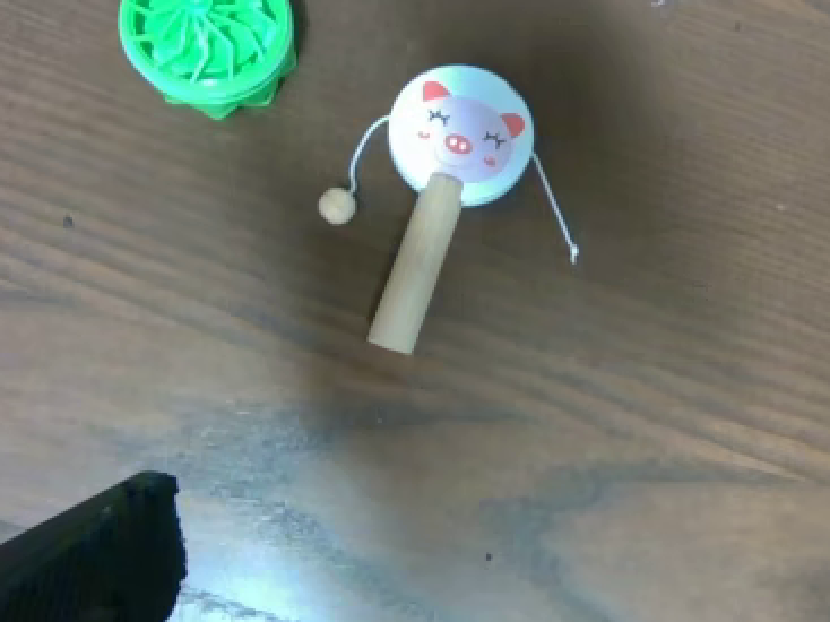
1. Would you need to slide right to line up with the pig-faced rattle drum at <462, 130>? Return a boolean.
False
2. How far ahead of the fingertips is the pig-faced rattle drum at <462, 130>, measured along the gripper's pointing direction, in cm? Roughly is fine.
17
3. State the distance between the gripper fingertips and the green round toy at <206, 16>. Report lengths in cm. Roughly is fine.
19
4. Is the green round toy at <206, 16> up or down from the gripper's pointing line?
up
